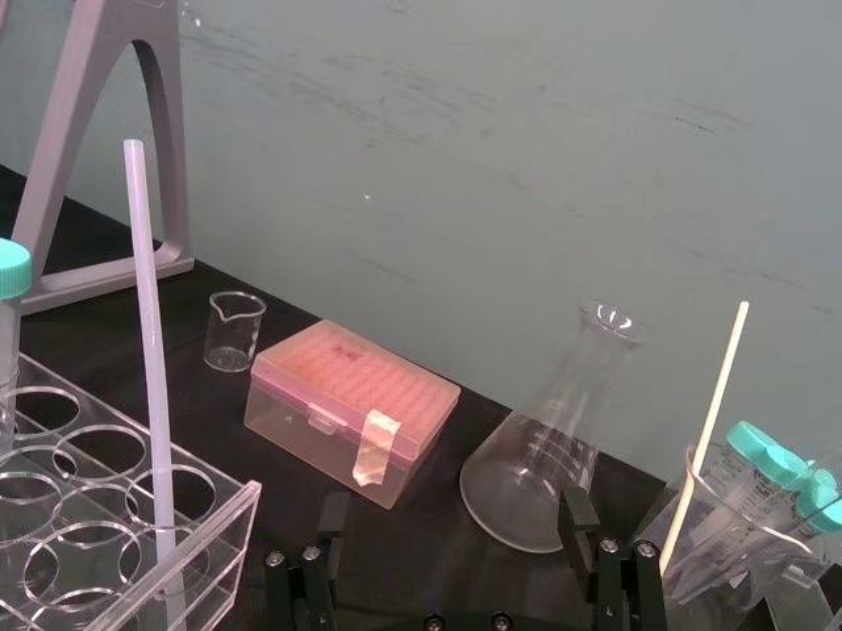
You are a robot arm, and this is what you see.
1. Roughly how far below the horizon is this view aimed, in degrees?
25°
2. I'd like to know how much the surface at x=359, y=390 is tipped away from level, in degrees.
1°
